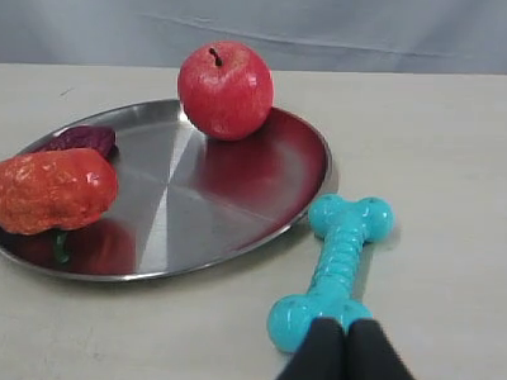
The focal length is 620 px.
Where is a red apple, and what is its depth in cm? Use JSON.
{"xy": [223, 80], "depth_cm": 51.3}
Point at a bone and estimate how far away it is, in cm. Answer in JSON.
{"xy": [347, 226], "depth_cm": 41.3}
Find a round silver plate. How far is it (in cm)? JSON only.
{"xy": [200, 200], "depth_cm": 48.9}
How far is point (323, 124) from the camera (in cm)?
59.3
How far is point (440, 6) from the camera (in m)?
1.028
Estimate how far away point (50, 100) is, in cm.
66.1
